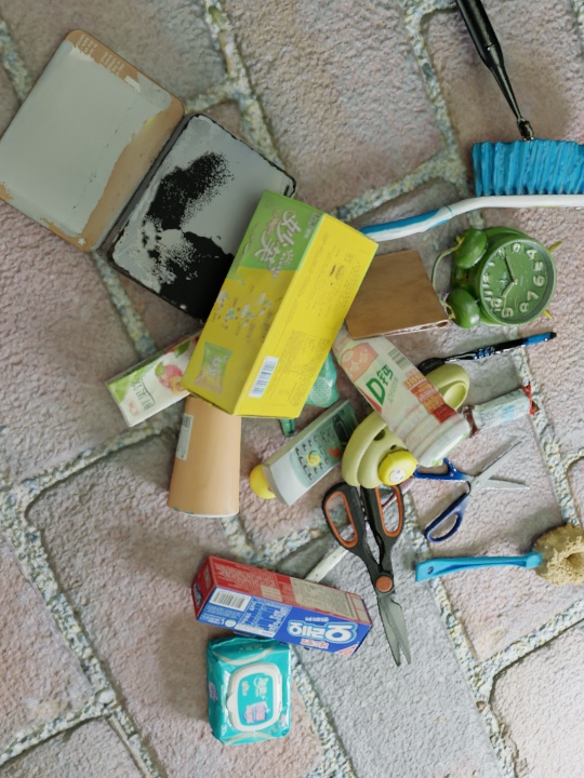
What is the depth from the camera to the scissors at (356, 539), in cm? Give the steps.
Edges: (349, 485), (408, 662)
Real size parallel to the image plane ≈ 21.9 cm
Size in pixels = √((408 - 349)² + (662 - 485)²) = 187 px
Focal length ≈ 990 px
Depth = focal length × real size / size in pixels = 990 × 21.9 / 187 = 115.9 cm
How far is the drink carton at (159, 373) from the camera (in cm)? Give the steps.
Edges: (106, 386), (200, 333)
Real size parallel to the image plane ≈ 11.2 cm
Size in pixels = √((200 - 106)² + (386 - 333)²) = 108 px
Depth = focal length × real size / size in pixels = 990 × 11.2 / 108 = 102.7 cm
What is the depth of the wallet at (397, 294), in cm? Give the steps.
Edges: (345, 319), (449, 319)
Real size parallel to the image plane ≈ 11.3 cm
Size in pixels = 449 - 345 = 104 px
Depth = focal length × real size / size in pixels = 990 × 11.3 / 104 = 107.6 cm
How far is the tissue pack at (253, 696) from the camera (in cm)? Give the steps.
Edges: (247, 637), (247, 743)
Real size parallel to the image plane ≈ 12.4 cm
Size in pixels = 743 - 637 = 106 px
Depth = focal length × real size / size in pixels = 990 × 12.4 / 106 = 115.8 cm
